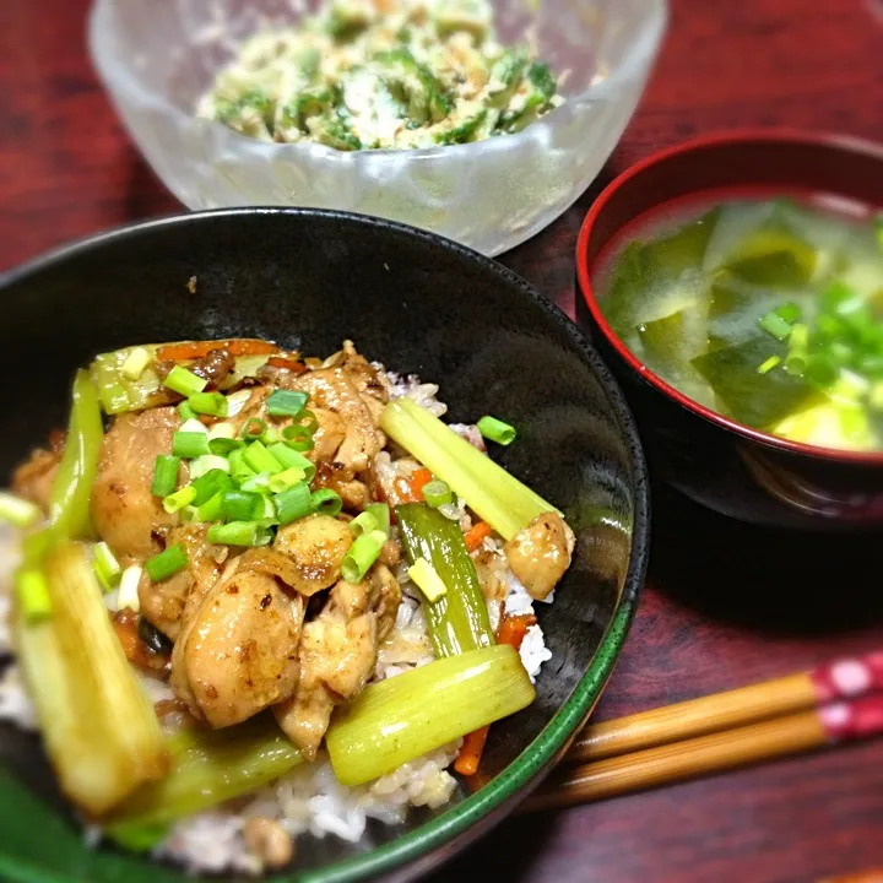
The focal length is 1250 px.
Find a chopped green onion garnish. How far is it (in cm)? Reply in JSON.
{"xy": [239, 534], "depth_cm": 27.4}
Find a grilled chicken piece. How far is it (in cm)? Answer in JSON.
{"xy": [337, 655], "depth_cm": 26.2}
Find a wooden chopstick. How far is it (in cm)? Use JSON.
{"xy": [680, 760], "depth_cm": 30.2}
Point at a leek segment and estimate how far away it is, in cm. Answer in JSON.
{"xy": [86, 691], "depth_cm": 24.7}
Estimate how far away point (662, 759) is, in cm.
30.1
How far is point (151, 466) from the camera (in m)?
0.290
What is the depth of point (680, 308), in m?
0.333
